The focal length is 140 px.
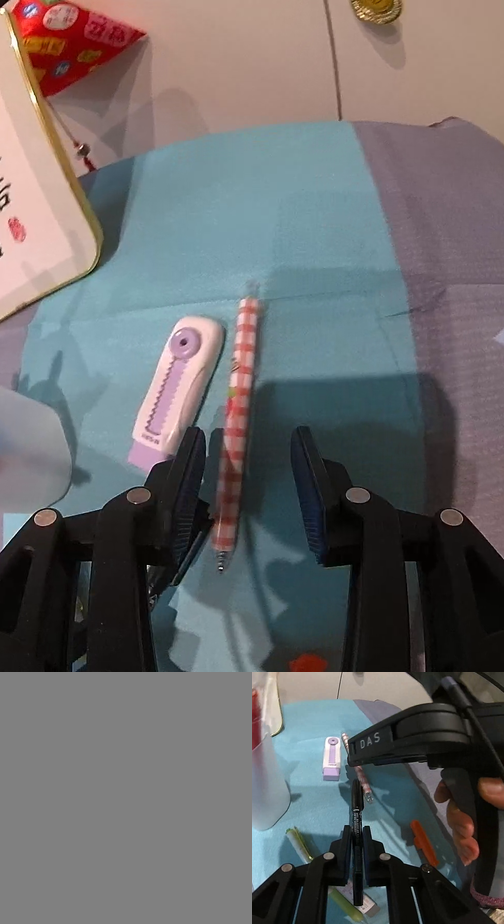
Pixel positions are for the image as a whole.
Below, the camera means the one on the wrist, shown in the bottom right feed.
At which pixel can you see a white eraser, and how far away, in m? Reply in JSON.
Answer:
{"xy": [367, 904], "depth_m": 0.101}

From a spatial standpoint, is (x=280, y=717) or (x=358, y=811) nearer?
(x=358, y=811)

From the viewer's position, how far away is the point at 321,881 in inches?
2.18

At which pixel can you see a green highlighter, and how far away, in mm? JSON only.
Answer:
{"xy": [300, 846], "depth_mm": 109}

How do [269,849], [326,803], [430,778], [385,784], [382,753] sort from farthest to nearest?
[430,778] → [385,784] → [326,803] → [269,849] → [382,753]

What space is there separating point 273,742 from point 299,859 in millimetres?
187

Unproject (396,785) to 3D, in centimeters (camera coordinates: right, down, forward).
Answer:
(2.7, -1.8, 19.6)

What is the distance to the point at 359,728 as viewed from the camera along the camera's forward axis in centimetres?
24.0

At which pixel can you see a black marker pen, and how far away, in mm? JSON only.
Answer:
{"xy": [357, 806], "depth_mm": 132}

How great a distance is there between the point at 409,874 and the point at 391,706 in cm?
45.1

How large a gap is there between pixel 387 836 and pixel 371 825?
0.023 m

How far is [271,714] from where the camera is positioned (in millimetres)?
141

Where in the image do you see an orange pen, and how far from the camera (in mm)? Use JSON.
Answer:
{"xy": [424, 844], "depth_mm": 154}

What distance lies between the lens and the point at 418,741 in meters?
0.055

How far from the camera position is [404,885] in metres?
0.057

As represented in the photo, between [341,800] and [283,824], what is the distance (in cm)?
7.3

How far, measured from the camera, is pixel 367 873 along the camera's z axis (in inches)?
2.77

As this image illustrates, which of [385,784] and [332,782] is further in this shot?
[385,784]

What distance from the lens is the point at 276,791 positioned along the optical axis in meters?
0.096

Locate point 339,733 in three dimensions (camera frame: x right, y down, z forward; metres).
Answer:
(-0.065, -0.115, 0.215)

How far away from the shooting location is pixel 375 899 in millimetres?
112
